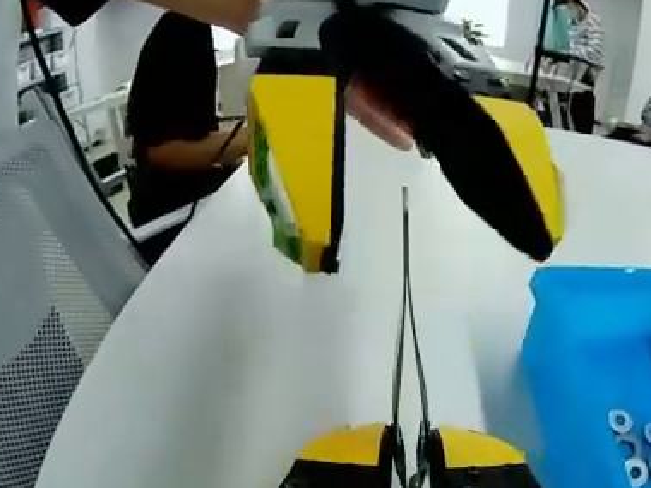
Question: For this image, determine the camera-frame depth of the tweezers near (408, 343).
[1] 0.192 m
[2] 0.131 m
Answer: [1]

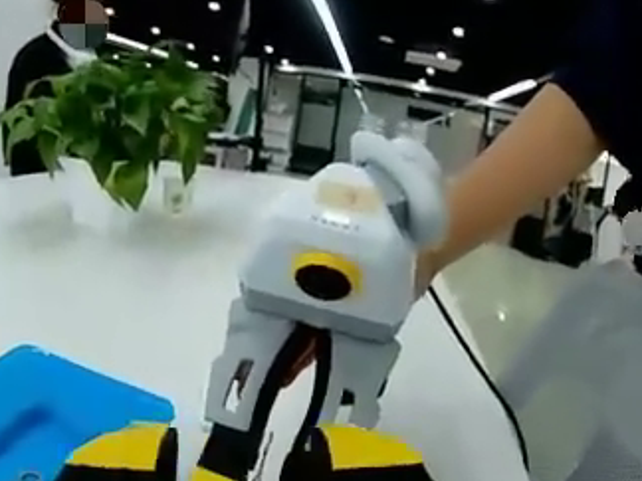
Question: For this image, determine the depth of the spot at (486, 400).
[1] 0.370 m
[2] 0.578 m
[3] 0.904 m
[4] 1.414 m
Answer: [1]

